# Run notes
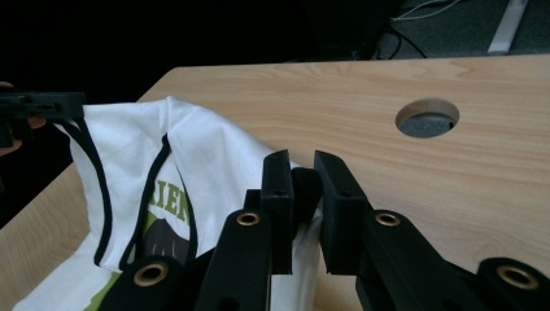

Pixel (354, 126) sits 27.6 cm from the camera.
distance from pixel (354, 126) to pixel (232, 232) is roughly 23.5 cm
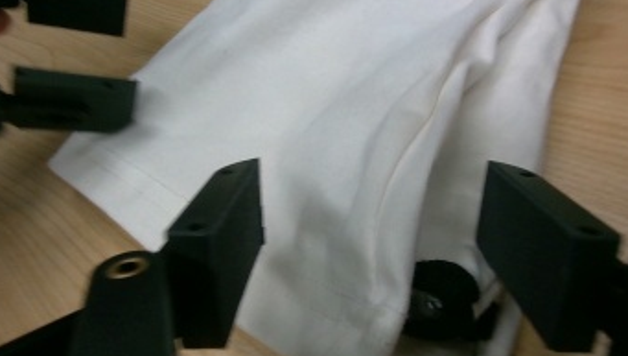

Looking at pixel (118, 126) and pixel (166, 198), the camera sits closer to pixel (166, 198).
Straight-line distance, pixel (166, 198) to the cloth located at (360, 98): 7.0 cm.
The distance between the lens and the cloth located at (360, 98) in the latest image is 12.1 cm.
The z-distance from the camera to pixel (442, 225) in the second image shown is 9.2 cm.
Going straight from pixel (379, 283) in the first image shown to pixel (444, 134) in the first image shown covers 20.3 cm.
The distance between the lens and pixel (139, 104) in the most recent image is 16.9 cm.
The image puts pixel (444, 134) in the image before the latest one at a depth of 22.7 cm.
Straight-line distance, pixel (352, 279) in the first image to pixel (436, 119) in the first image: 15.9 cm.
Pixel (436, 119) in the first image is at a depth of 24.9 cm.
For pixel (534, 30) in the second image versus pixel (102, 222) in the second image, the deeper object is pixel (102, 222) in the second image.
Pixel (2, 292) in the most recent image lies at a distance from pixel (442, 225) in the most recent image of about 17.8 cm.
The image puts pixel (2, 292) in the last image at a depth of 17.0 cm.
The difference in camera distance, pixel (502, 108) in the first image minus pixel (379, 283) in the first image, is 15.4 cm.
